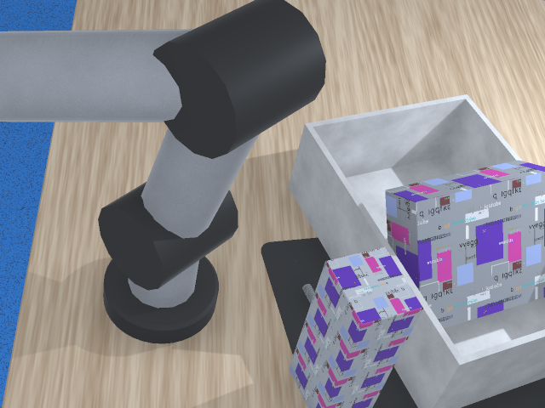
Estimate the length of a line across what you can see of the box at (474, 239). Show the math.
Physical size ≈ 17.7 cm
Edge pixels: (459, 174), (491, 314)
Size in the image = √((491 - 459)² + (314 - 174)²) = 144 px
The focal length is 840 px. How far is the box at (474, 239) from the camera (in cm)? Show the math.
Depth = focal length × physical size / size in the image = 840 × 17.7 / 144 = 103.2 cm
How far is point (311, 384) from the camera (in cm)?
93.1
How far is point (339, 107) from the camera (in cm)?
132.2
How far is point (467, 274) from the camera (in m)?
1.009
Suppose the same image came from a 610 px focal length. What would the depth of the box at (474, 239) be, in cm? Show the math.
Depth = focal length × physical size / size in the image = 610 × 17.7 / 144 = 75.0 cm
